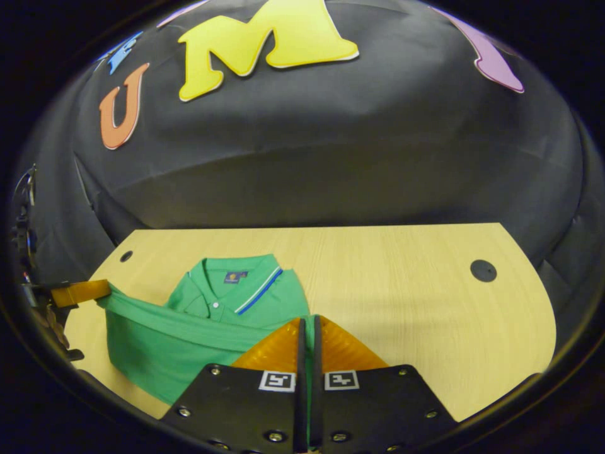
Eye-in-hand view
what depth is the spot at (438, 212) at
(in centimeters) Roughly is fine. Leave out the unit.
34
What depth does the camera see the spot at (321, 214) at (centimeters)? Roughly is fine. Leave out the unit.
39
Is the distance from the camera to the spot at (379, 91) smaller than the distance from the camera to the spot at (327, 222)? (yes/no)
Yes.
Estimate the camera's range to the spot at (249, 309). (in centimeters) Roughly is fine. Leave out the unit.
25
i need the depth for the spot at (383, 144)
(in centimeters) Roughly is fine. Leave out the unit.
28
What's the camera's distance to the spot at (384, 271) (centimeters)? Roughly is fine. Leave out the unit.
28
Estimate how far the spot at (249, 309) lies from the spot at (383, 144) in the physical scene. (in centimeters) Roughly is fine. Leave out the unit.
34
